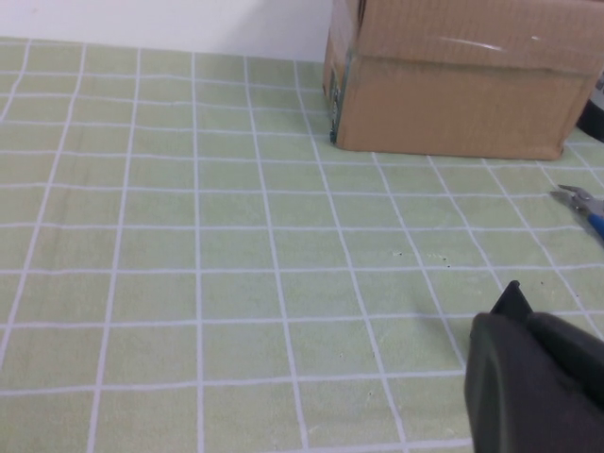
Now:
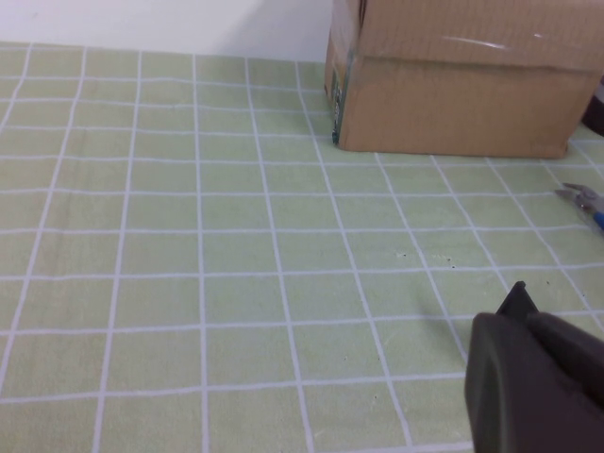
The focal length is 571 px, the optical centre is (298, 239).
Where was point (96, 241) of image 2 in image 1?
[94, 236]
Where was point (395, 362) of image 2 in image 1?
[390, 360]
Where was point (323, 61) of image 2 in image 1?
[321, 61]
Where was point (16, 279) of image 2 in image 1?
[13, 273]
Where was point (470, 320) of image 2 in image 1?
[467, 319]
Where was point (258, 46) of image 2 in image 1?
[257, 45]
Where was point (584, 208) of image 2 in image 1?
[579, 209]
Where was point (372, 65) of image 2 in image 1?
[370, 65]
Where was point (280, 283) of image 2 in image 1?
[277, 280]
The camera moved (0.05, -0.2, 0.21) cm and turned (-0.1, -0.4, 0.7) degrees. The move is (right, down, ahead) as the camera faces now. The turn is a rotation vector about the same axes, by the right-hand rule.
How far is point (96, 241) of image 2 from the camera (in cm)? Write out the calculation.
Match in image 1: (94, 236)
Lens distortion: small
Corrected for the turn = (94, 236) rotated by (0.1, 0.4, -0.7) degrees = (98, 237)
Disparity in y = 237 - 241 = -4 px, too small to triangulate
Depth by eye ≈ 37.0 cm
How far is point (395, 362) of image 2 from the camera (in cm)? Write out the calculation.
Match in image 1: (390, 360)
Lens distortion: small
Corrected for the turn = (390, 360) rotated by (0.1, 0.4, -0.7) degrees = (396, 358)
Disparity in y = 358 - 362 = -4 px, too small to triangulate
Depth by eye ≈ 32.2 cm
